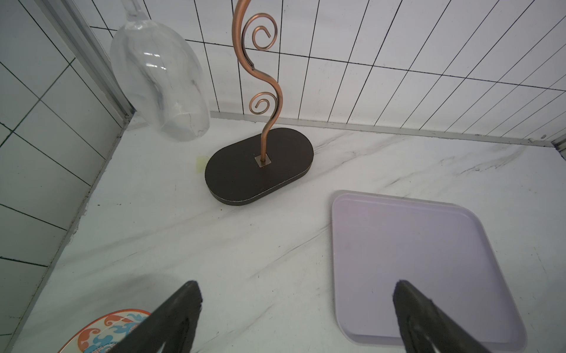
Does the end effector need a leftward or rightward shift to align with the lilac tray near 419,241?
Right!
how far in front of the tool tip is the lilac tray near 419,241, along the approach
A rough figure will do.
Roughly 21 centimetres ahead of the tips.
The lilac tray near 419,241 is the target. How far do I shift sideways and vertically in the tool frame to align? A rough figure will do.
You'd move 23 centimetres right and 17 centimetres down.
